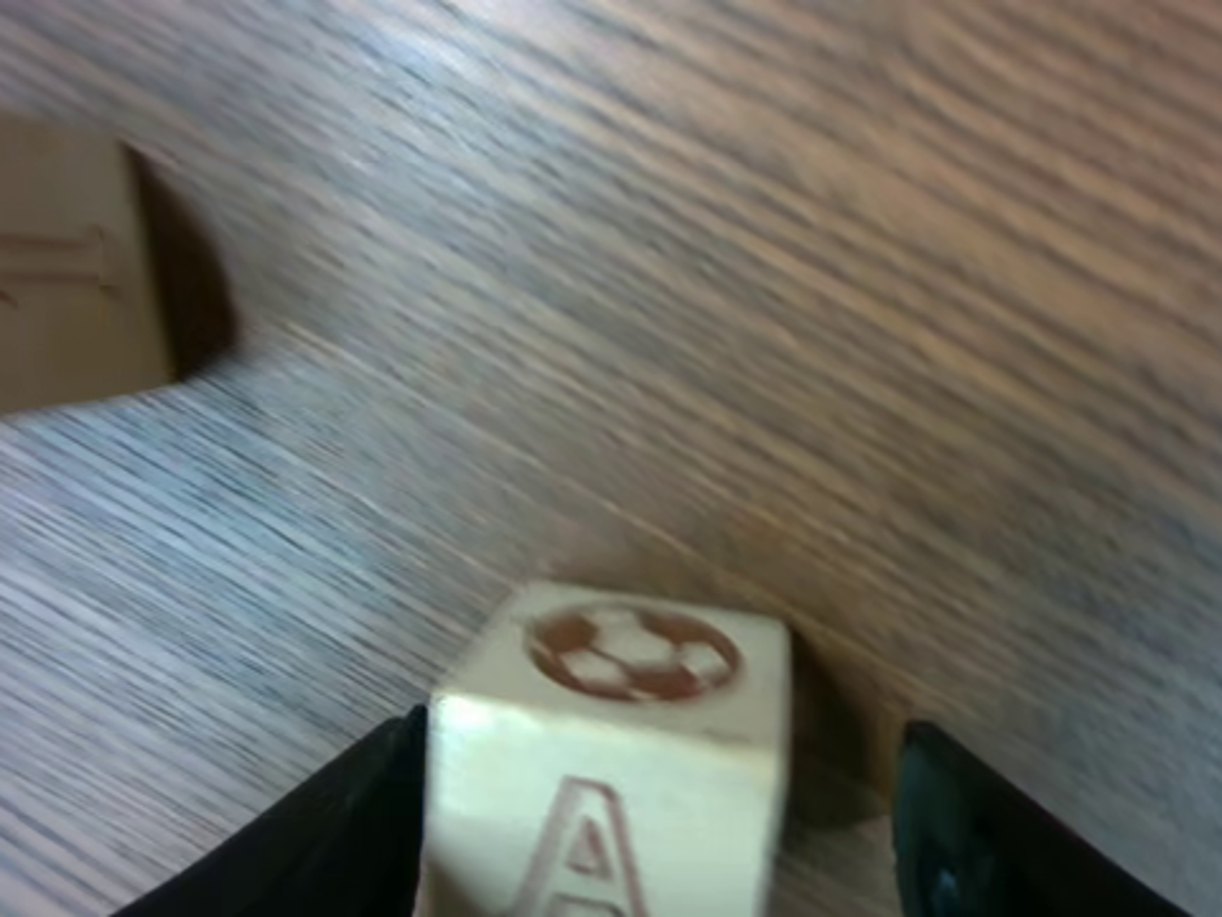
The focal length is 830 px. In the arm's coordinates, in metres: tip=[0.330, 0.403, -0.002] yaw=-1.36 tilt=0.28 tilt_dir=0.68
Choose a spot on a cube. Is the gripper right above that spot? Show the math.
Cube: at (607, 762)
Spot straight below the gripper: (660, 759)
Error right in the image ≈ -0.002 m
Error up in the image ≈ 0.013 m
Image right, in the arm's axes = (cos(yaw), sin(yaw)) = (cos(-1.36), sin(-1.36)) = (0.209, -0.978)
Image up, in the arm's axes = (-sin(yaw), cos(yaw)) = (0.978, 0.209)
Move = error right · image right + error up · image up = -0.002 · (0.209, -0.978) + 0.013 · (0.978, 0.209) = (0.012, 0.005) m
New position = tip + move = (0.330, 0.403) + (0.012, 0.005) = (0.342, 0.408) m
Distance to move = √(0.012² + 0.005²) = 0.013 m
Lined up (within 0.02 m)? 0.013 < 0.02, so yes
